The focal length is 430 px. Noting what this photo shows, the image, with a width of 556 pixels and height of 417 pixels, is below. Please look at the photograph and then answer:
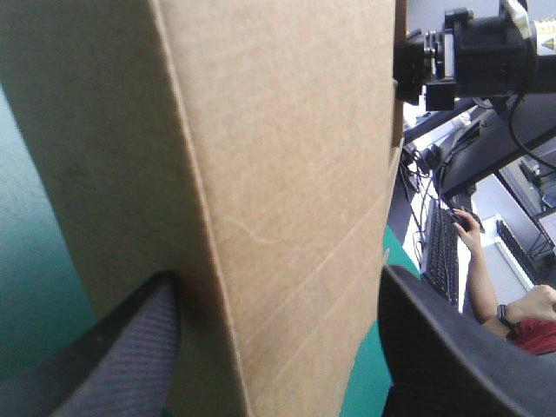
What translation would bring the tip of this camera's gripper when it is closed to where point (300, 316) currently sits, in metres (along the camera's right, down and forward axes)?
(0.008, 0.018, 0.046)

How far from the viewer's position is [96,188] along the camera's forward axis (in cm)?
12.6

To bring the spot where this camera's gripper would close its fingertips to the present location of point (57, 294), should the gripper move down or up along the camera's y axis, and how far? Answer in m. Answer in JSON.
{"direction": "down", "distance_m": 0.050}

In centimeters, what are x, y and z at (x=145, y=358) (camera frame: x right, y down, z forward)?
(-2.8, 3.7, 9.3)

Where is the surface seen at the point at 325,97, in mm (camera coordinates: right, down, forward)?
(18, -31, 150)

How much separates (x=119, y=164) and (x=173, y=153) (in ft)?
0.078

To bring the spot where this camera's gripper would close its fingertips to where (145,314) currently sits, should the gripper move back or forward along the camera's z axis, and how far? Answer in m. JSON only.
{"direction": "back", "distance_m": 0.028}

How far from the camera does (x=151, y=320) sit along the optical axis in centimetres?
9.6

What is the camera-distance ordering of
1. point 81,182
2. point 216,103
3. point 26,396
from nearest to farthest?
point 26,396, point 216,103, point 81,182

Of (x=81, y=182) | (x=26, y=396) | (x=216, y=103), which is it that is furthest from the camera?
(x=81, y=182)

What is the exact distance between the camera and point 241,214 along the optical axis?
0.117m

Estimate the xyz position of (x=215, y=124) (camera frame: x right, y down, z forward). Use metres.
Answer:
(-0.014, -0.015, 0.101)

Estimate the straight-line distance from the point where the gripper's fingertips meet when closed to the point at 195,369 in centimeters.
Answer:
4.6

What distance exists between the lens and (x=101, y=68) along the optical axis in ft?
0.327

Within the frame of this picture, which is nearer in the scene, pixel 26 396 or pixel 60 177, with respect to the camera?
pixel 26 396

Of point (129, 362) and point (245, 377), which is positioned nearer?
point (129, 362)

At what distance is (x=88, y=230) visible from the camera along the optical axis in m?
0.143

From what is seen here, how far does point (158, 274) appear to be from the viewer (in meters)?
0.111

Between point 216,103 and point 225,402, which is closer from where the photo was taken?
point 216,103

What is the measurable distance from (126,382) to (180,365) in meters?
0.072

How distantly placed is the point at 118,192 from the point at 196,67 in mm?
47

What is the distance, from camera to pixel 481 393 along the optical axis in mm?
65

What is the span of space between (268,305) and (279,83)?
0.230 feet

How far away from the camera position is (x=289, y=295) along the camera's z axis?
15.3cm

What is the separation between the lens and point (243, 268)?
122 millimetres

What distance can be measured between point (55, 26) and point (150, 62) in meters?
0.034

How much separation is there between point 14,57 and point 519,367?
141 mm
